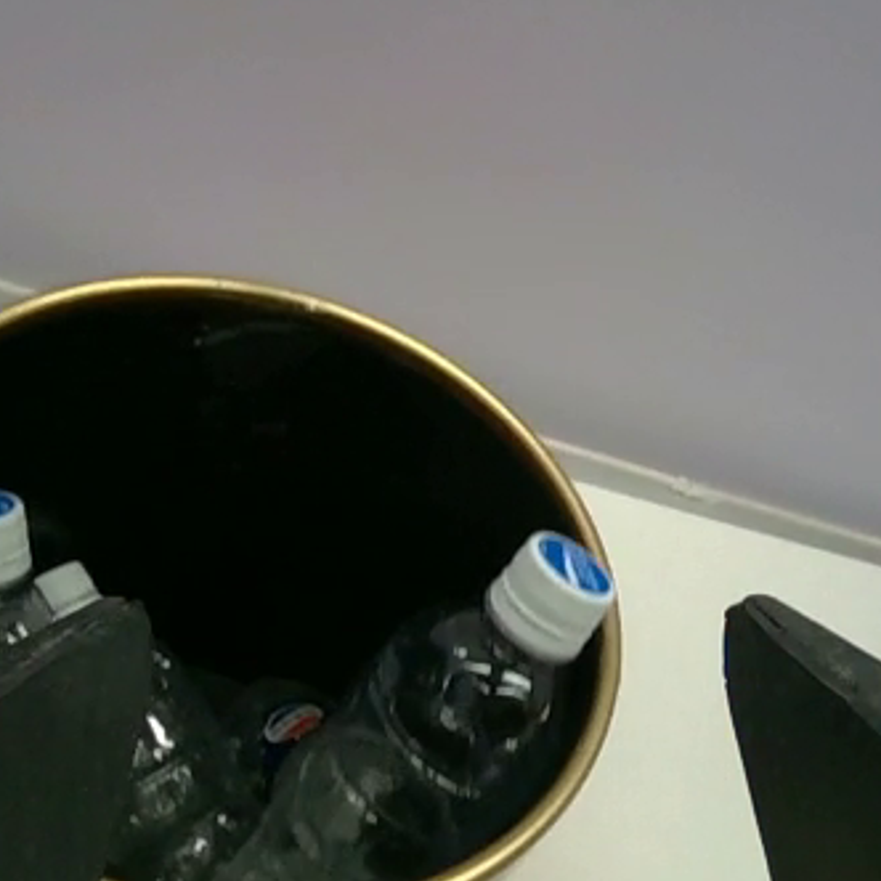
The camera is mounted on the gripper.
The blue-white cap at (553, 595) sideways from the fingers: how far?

From here, 1.1 in right.

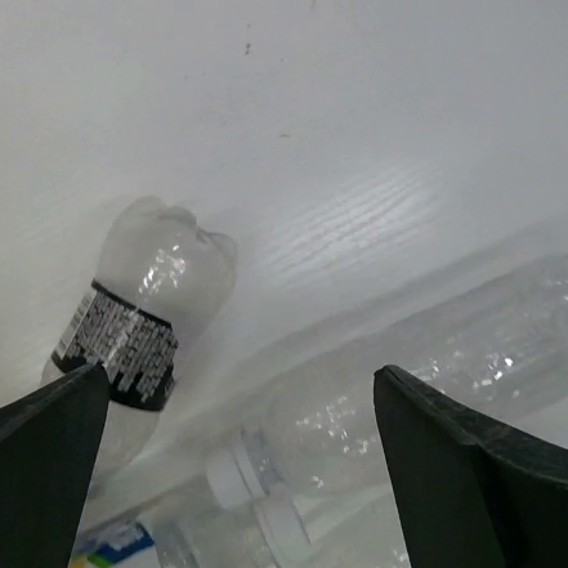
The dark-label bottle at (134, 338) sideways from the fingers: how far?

From here, 1.8 in left.

